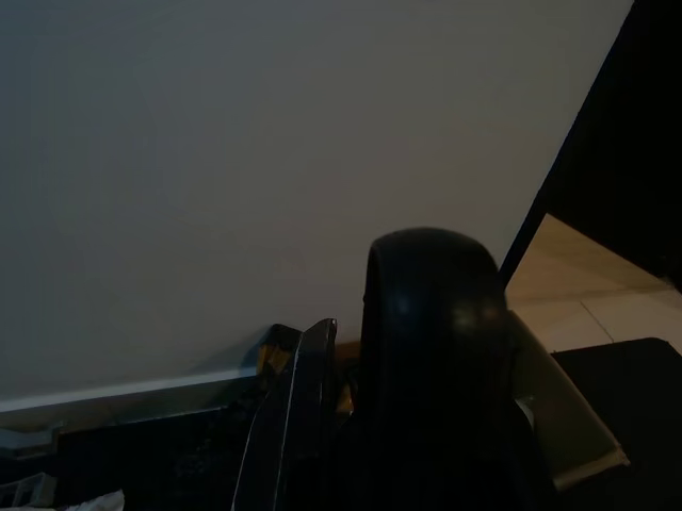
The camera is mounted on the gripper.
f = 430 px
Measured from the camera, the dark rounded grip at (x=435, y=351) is 66 millimetres away.
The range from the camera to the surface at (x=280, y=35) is 362 millimetres.
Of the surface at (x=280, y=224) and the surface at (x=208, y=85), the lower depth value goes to the surface at (x=208, y=85).
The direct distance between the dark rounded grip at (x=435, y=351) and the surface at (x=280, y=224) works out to 431 millimetres.
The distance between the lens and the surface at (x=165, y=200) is 437 millimetres.
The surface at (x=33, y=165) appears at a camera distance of 384 millimetres.
